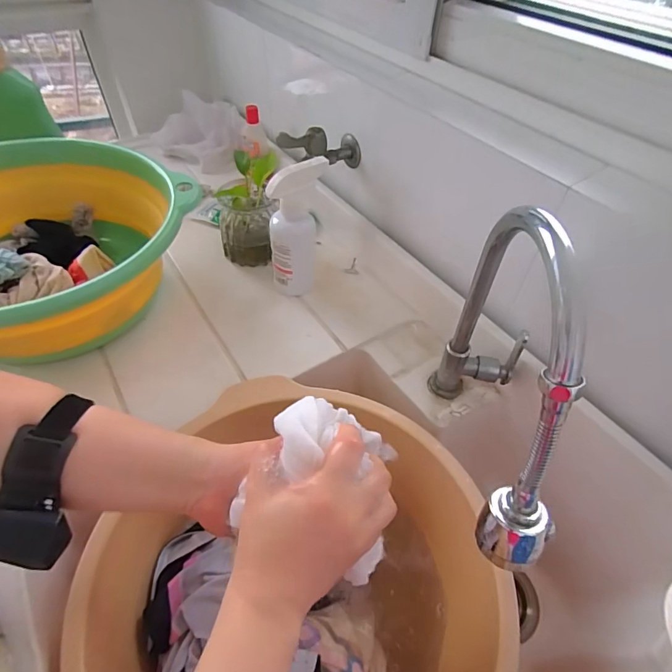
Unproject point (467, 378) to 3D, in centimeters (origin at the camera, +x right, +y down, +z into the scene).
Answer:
(16.9, 5.5, 54.2)

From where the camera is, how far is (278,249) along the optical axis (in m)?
0.57

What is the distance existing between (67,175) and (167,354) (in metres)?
0.34

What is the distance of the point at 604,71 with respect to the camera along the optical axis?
1.326ft

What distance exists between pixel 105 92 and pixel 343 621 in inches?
49.49

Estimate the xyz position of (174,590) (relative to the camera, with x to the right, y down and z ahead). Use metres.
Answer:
(-0.168, 0.265, 0.438)

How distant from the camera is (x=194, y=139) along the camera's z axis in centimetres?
89.2

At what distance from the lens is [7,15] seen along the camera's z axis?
919 mm

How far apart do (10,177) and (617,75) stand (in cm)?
79.7

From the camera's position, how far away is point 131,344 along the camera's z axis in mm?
561

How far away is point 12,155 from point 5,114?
7.19 inches

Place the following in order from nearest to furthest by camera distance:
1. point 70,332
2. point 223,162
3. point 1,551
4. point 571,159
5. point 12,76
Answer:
point 1,551
point 571,159
point 70,332
point 12,76
point 223,162

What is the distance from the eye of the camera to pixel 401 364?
56.2 centimetres

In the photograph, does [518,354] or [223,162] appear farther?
[223,162]

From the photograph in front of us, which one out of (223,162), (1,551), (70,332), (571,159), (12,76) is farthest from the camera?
(223,162)

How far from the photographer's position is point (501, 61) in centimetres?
47.5

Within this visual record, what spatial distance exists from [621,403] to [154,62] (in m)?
1.15

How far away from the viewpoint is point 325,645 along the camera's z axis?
0.44m

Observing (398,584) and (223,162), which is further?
(223,162)

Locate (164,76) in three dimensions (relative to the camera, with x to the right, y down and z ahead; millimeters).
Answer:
(-410, -621, 1006)

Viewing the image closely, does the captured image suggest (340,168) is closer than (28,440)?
No

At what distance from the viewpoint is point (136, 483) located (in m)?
0.31

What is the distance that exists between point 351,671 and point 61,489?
333mm
